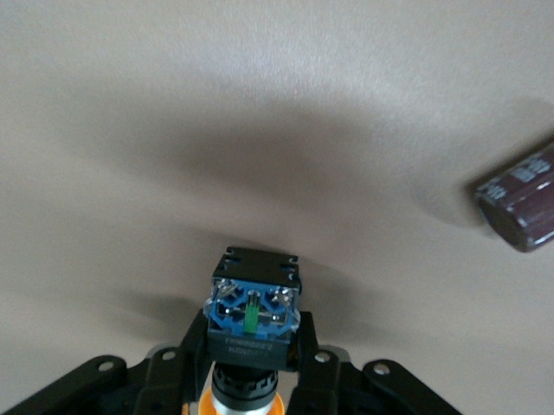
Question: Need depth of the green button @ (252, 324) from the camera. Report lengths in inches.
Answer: 5.0 in

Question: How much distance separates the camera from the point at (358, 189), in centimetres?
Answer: 14.1 cm

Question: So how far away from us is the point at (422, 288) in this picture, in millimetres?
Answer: 153 mm

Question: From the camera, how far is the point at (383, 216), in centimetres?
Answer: 14.4 cm

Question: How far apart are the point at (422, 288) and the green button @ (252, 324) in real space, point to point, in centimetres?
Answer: 8.0 cm

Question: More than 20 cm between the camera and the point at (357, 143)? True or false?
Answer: false

